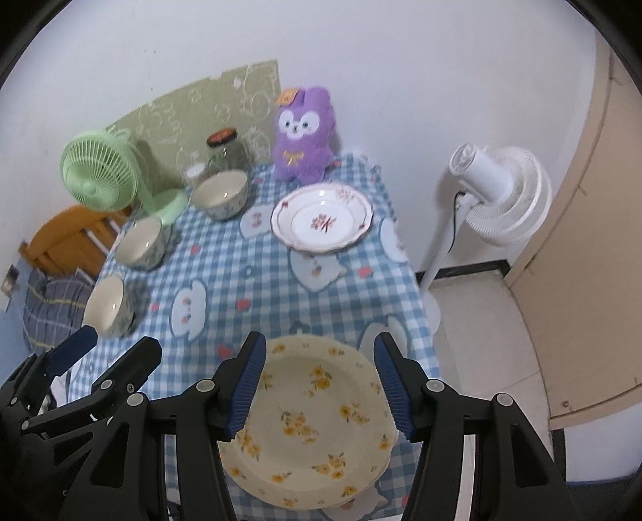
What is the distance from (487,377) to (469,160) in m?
0.938

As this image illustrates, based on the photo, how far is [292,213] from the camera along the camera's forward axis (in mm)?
454

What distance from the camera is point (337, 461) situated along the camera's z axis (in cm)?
21.0

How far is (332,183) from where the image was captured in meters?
0.508

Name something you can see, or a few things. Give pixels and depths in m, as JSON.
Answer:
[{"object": "yellow-flowered plate", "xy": [317, 425], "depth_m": 0.239}]

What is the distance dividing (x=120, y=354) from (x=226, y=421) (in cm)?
44.1

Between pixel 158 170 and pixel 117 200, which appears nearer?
pixel 117 200

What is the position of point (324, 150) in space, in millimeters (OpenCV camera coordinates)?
(11, -262, 472)

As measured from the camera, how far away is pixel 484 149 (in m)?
0.433

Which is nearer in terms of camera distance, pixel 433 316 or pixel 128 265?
pixel 128 265

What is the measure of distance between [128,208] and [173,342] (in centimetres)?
56.4

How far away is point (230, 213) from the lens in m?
0.452

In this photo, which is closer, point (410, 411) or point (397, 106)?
point (410, 411)

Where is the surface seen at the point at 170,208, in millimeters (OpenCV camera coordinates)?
(-370, -166, 519)

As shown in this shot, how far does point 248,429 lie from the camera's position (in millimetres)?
236

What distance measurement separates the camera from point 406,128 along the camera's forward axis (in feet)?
1.741

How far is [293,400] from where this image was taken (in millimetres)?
257

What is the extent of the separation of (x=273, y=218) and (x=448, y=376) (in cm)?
97.1
